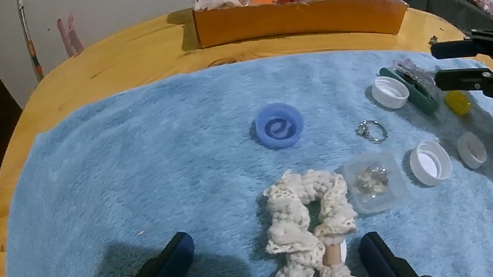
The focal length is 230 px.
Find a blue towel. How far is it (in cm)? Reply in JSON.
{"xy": [143, 165], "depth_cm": 13.6}
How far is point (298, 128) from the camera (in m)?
0.15
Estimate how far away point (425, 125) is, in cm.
16.1
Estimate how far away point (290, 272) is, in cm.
9.5
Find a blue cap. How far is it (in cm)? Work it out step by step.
Location: (279, 123)
Endpoints: (255, 127), (303, 123)
Apparent size = √((303 - 255)² + (127 - 123)²) = 48 px
Real size ≈ 3.2 cm
Distance = focal length · real size / apparent size = 230 · 3.2 / 48 = 15.3 cm
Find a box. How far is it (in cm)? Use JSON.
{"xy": [323, 20], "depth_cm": 21.7}
